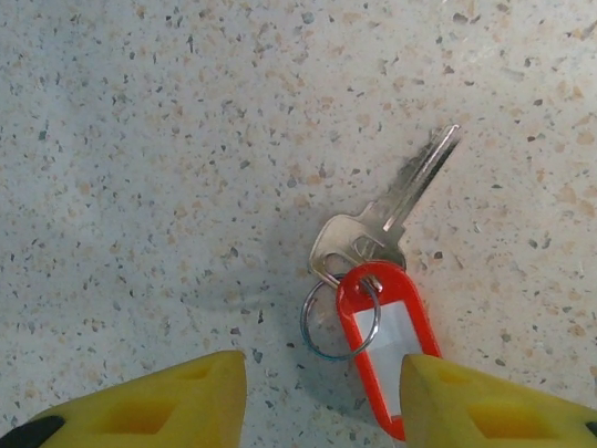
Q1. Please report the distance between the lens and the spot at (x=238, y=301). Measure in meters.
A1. 0.131 meters

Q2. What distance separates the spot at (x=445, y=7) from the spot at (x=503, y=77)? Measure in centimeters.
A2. 2.3 centimeters

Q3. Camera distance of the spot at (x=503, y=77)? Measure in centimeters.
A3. 10.0 centimeters

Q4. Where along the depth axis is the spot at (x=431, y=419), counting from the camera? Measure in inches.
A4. 2.7 inches

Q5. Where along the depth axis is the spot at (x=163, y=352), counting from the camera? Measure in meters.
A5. 0.143 meters

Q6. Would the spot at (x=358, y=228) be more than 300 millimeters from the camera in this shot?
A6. Nope

